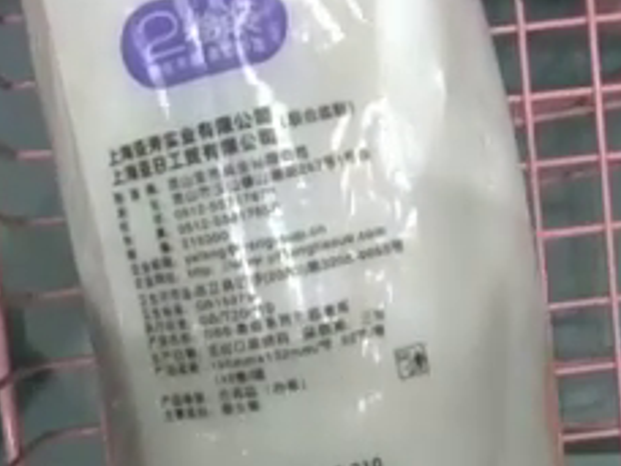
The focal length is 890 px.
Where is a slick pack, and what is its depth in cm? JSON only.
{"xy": [309, 451], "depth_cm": 14.3}
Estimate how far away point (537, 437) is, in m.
0.16
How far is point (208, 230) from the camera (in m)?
0.14
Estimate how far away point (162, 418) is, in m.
0.15
